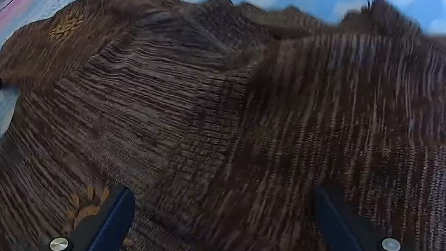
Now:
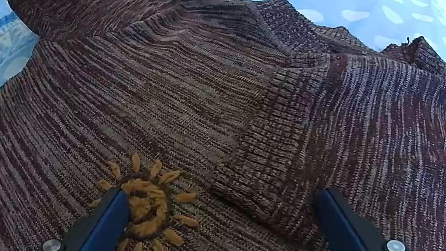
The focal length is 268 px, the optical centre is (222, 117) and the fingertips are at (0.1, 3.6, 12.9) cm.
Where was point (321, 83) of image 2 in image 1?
[246, 85]
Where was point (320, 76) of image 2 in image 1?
[245, 78]
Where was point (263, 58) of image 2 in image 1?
[203, 64]
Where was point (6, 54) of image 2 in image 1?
[0, 109]
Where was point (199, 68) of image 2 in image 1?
[144, 91]
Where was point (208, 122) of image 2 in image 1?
[147, 145]
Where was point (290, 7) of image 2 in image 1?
[227, 2]
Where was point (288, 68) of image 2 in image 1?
[219, 73]
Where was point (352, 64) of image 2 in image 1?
[285, 53]
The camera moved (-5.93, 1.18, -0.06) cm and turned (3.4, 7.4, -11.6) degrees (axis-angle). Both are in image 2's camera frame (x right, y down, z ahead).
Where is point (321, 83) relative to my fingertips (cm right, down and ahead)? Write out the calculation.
Match in image 1: (246, 85)
Lens distortion: small
Corrected for the turn = (246, 85) rotated by (-3.4, -7.4, 11.6) degrees = (216, 103)
Disparity in x = 216 - 321 = -105 px
Pixels from centre = 216 - 222 = -6 px
Depth = (focal length · move right - pixels from centre · move ahead) / disparity = (268 · (-5.93) - (-6) · (-0.06)) / (-105) = (-1589.24 - 0.36) / (-105) = -1589.6 / (-105) = 15.1 cm
Right of the camera ≈ 5.9 cm
Down from the camera ≈ -2.0 cm
From the fingertips = (right, down, depth) - fingertips = (5.9, -2.0, 15.1) - (0.1, 3.6, 12.9) = (5.8, -5.6, 2.2) cm
Would the fingertips close on that exact spot? no
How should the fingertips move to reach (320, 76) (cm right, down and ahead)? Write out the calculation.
Match in image 1: (245, 78)
Lens distortion: small
Corrected for the turn = (245, 78) rotated by (-3.4, -7.4, 11.6) degrees = (216, 96)
Disparity in x = 216 - 320 = -104 px
Pixels from centre = 216 - 222 = -6 px
Depth = (focal length · move right - pixels from centre · move ahead) / disparity = (268 · (-5.93) - (-6) · (-0.06)) / (-104) = (-1589.24 - 0.36) / (-104) = -1589.6 / (-104) = 15.3 cm
Right of the camera ≈ 6.0 cm
Down from the camera ≈ -2.5 cm
From the fingertips = (right, down, depth) - fingertips = (6.0, -2.5, 15.3) - (0.1, 3.6, 12.9) = (5.9, -6.1, 2.4) cm
Would the fingertips close on that exact spot? no
